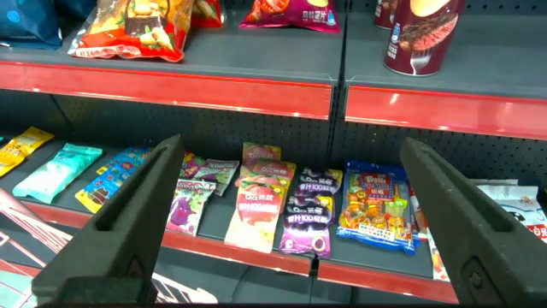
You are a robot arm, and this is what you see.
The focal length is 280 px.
Give me the depth of the spot at pixel (259, 197). Answer in centimetres. Just the number. Answer: 66.6
Distance of the spot at pixel (312, 243) from the lens in centimetres? Just the number. Answer: 59.7
Is it the spot at pixel (491, 273) or the spot at pixel (448, 41) that's closer to the camera? Answer: spot at pixel (491, 273)
Need the closer of the spot at pixel (284, 170) and the spot at pixel (342, 72) to the camera. Answer: spot at pixel (342, 72)
What's the distance from my viewpoint to the spot at pixel (298, 151) in centimetres? Just the number. Answer: 77.8
